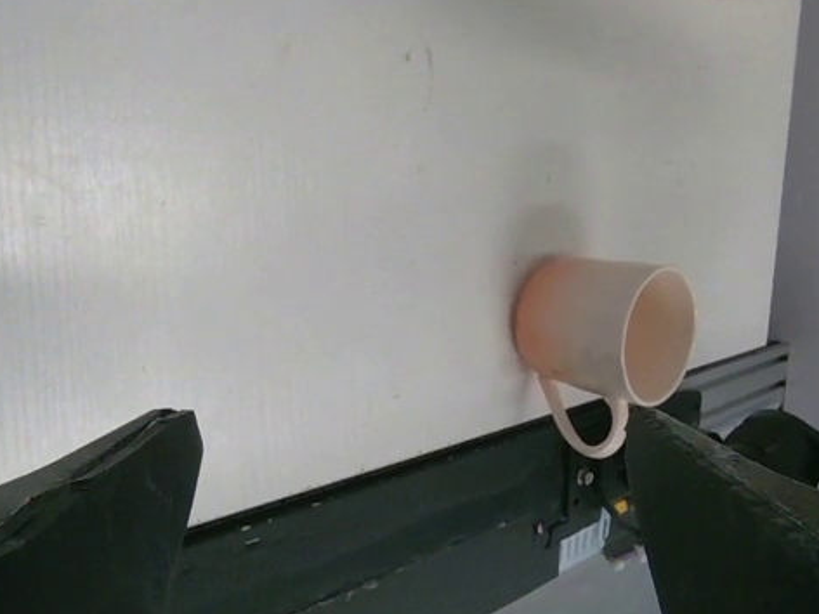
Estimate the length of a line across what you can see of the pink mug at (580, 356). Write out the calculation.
Physical span ≈ 11.2 cm
Edges: (515, 350), (686, 367)
Span in the image = √((686 - 515)² + (367 - 350)²) = 172 px
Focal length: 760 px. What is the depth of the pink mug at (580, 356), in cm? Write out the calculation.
Depth = focal length × physical span / span in the image = 760 × 11.2 / 172 = 49.5 cm
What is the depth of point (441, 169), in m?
0.442
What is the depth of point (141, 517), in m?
0.120
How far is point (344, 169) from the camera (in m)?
0.396
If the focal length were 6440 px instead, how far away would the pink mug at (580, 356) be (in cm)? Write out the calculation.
Depth = focal length × physical span / span in the image = 6440 × 11.2 / 172 = 419.3 cm
